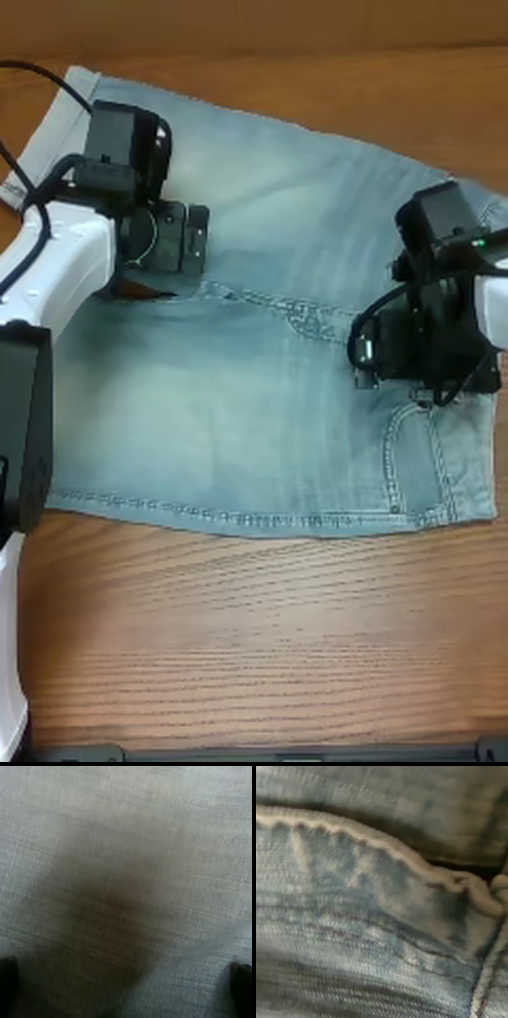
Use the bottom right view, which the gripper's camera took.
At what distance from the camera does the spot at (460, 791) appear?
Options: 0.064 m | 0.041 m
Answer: 0.064 m
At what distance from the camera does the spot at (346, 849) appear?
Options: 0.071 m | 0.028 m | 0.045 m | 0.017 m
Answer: 0.071 m
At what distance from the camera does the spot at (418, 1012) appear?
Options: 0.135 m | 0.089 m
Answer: 0.089 m
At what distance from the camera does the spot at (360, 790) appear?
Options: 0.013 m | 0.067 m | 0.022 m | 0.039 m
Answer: 0.067 m
